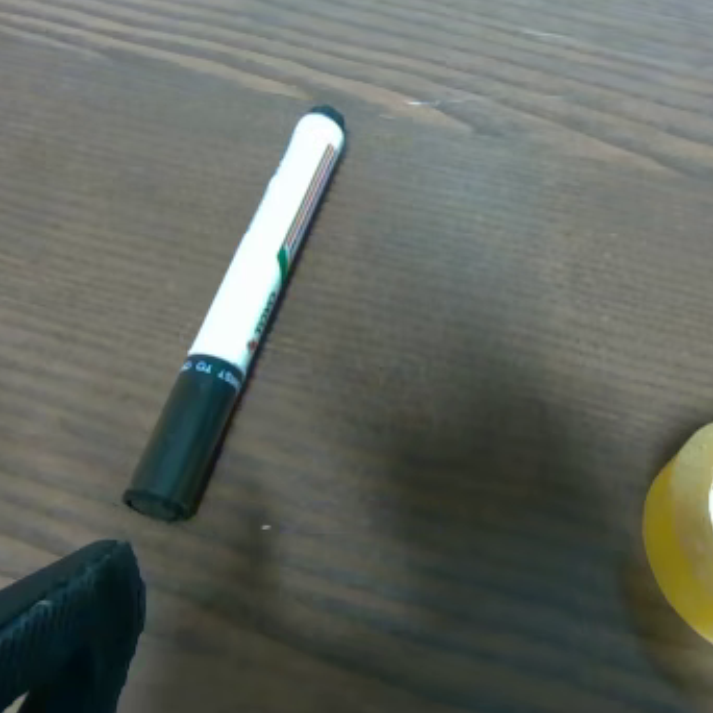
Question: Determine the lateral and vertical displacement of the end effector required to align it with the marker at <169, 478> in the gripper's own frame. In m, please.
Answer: 0.064 m to the left, 0.025 m down.

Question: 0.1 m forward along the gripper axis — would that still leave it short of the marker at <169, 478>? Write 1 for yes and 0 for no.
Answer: 0

